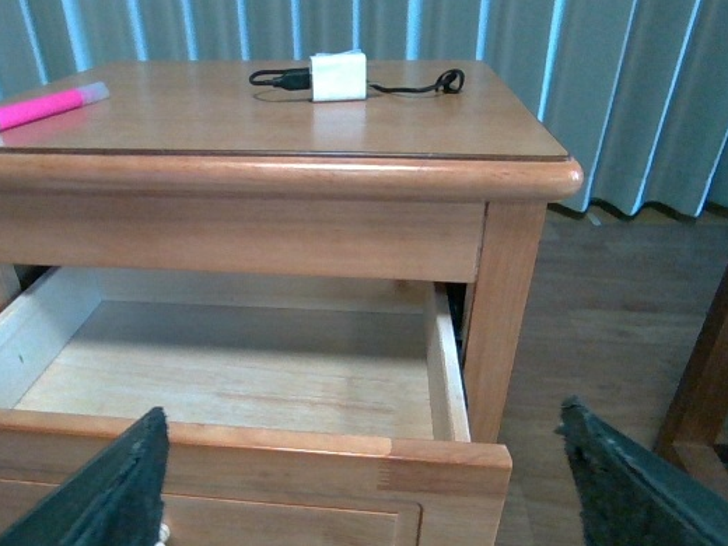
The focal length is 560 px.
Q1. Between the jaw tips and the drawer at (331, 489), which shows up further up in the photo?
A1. the jaw tips

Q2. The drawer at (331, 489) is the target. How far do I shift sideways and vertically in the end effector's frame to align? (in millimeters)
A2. right by 1 millimeter / down by 150 millimeters

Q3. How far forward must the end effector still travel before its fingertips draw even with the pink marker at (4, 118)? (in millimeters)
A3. approximately 355 millimeters

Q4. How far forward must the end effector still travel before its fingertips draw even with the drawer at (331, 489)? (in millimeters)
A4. approximately 114 millimeters

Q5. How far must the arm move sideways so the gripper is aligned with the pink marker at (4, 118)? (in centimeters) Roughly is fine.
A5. left by 24 centimeters

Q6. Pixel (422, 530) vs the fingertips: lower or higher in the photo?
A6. lower

